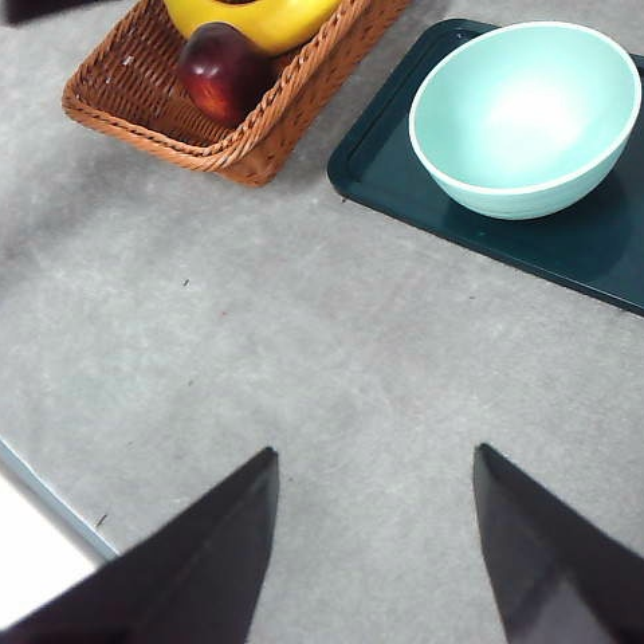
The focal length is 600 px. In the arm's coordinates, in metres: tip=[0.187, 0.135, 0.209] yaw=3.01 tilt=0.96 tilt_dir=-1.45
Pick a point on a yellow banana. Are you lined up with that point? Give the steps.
Yellow banana: at (256, 20)
Going straight down, the gripper lands at: (507, 590)
Error right in the image ≈ -0.132 m
Error up in the image ≈ 0.378 m
Image right, in the arm's axes = (cos(yaw), sin(yaw)) = (cos(3.01), sin(3.01)) = (-0.991, 0.131)
Image up, in the arm's axes = (-sin(yaw), cos(yaw)) = (-0.131, -0.991)
Move = error right · image right + error up · image up = -0.132 · (-0.991, 0.131) + 0.378 · (-0.131, -0.991) = (0.081, -0.392) m
New position = tip + move = (0.187, 0.135) + (0.081, -0.392) = (0.268, -0.257) m
Distance to move = √(0.081² + (-0.392)²) = 0.400 m
Lined up (within 0.02 m)? 0.400 ≥ 0.02, so no
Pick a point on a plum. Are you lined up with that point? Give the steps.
Plum: at (222, 74)
Going straight down, the gripper lands at: (507, 590)
Error right in the image ≈ -0.145 m
Error up in the image ≈ 0.312 m
Image right, in the arm's axes = (cos(yaw), sin(yaw)) = (cos(3.01), sin(3.01)) = (-0.991, 0.131)
Image up, in the arm's axes = (-sin(yaw), cos(yaw)) = (-0.131, -0.991)
Move = error right · image right + error up · image up = -0.145 · (-0.991, 0.131) + 0.312 · (-0.131, -0.991) = (0.103, -0.328) m
New position = tip + move = (0.187, 0.135) + (0.103, -0.328) = (0.290, -0.193) m
Distance to move = √(0.103² + (-0.328)²) = 0.344 m
Lined up (within 0.02 m)? 0.344 ≥ 0.02, so no
